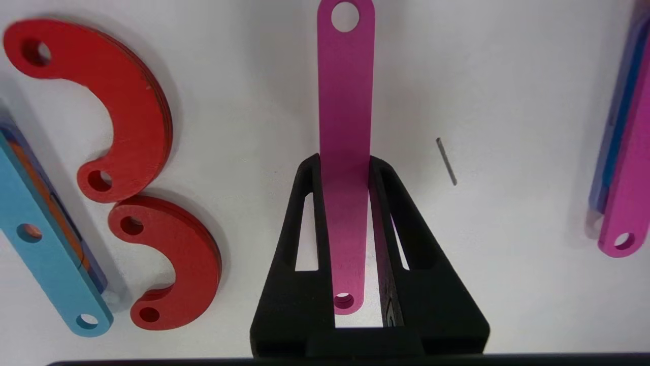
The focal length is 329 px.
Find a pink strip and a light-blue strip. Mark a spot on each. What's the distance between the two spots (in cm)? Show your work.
Pink strip: at (346, 126), depth ≈ 11.4 cm
Light-blue strip: at (45, 239), depth ≈ 13.8 cm
Difference in the image plane ≈ 13.3 cm
Depth difference = 13.8 - 11.4 = 2.4 cm
Straight-line distance = sqrt(difference in the image plane^2 + depth difference^2) = sqrt(13.3^2 + 2.4^2) = 13.5 cm
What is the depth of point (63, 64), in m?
0.117
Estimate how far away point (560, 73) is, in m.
0.135
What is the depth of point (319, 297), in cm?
7.4
